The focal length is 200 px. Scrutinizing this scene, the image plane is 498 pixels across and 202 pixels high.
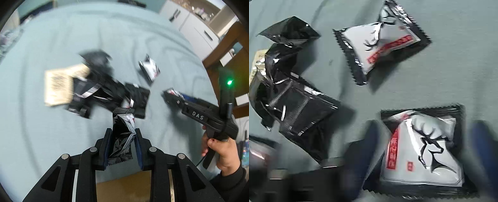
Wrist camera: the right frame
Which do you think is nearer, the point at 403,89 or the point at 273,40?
the point at 403,89

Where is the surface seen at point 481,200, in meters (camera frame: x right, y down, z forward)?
(0.061, 0.064, 0.098)

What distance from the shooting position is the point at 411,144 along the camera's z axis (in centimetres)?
10.4

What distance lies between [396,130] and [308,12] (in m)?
0.224

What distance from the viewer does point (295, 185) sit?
0.080 meters

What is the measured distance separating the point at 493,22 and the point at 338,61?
0.142 m

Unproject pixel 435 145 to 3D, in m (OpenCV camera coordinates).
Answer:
(0.031, 0.024, 0.099)

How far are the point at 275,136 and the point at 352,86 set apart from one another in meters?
0.115

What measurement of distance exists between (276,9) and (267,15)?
4.0cm

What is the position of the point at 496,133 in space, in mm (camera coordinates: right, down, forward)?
(74, 23, 104)

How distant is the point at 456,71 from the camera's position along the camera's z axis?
12.9 cm

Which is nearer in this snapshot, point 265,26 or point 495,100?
point 495,100

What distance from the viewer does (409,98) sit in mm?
141

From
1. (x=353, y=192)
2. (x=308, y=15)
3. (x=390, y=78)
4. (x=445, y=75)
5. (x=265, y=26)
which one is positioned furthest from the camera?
(x=265, y=26)

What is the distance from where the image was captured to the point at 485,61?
0.394ft

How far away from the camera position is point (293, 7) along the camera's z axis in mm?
287

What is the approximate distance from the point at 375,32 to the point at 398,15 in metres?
0.025

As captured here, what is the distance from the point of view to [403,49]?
0.155 m

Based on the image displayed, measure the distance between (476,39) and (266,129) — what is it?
24.4 centimetres

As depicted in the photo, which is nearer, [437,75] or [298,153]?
[437,75]

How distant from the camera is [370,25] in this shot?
14.6 centimetres

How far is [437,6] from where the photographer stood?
6.01 inches

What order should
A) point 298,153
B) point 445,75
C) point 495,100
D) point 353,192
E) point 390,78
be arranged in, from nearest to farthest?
point 353,192
point 495,100
point 445,75
point 390,78
point 298,153
